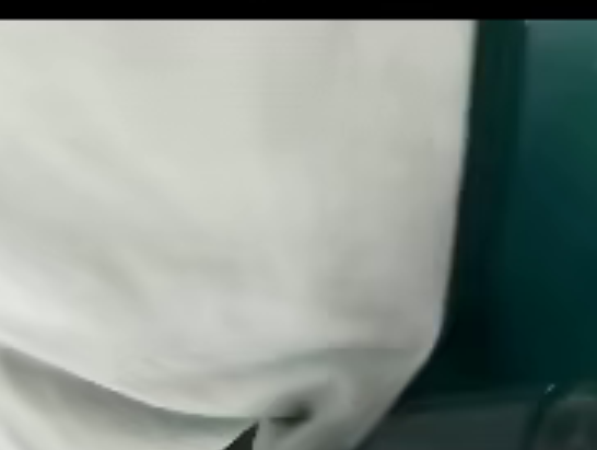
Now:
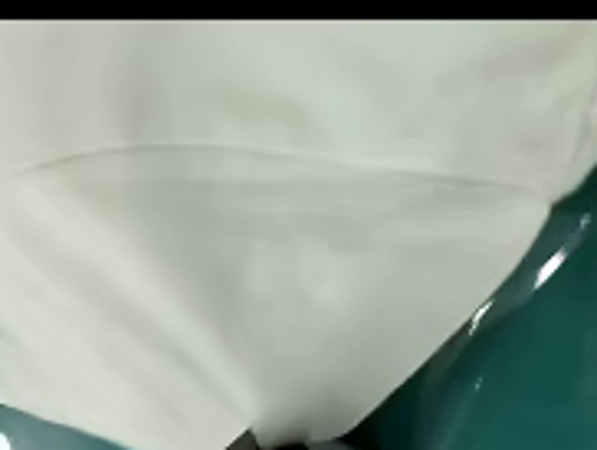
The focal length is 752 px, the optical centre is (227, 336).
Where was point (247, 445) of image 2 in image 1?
on the gripper
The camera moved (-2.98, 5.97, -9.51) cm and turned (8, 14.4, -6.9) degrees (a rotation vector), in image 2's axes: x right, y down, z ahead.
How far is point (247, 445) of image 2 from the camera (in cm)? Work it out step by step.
Same point in image 1: it moves with the camera, so can't triangulate
Estimated depth: about 15.4 cm
